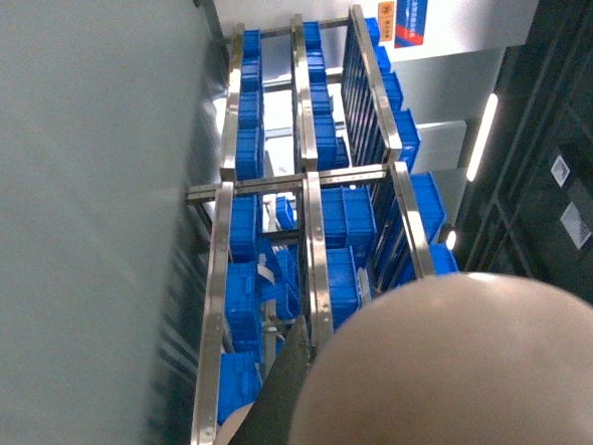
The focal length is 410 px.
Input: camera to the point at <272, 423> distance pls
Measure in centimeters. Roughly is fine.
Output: around 9cm
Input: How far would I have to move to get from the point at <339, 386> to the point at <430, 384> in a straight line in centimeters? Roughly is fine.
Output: around 2cm
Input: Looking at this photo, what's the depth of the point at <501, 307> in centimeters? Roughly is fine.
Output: around 8cm
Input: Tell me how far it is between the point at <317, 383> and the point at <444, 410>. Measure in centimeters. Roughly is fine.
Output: around 3cm
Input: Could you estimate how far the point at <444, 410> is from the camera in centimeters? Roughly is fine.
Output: around 7cm
